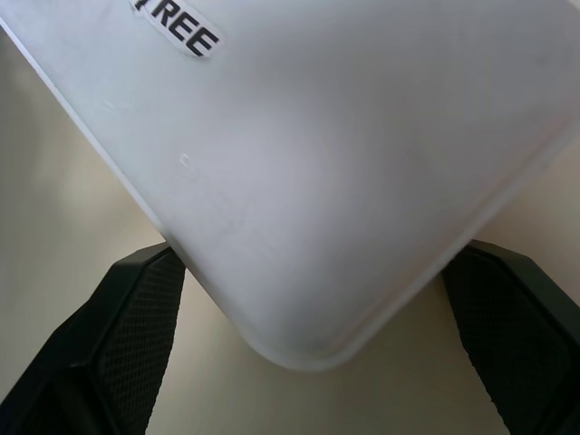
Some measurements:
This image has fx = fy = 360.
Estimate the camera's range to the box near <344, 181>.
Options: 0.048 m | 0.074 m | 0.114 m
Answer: 0.074 m
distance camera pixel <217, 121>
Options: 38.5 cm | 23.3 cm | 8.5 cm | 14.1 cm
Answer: 8.5 cm
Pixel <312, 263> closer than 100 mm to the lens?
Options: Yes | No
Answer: Yes
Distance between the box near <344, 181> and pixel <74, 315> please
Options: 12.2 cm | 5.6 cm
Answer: 5.6 cm
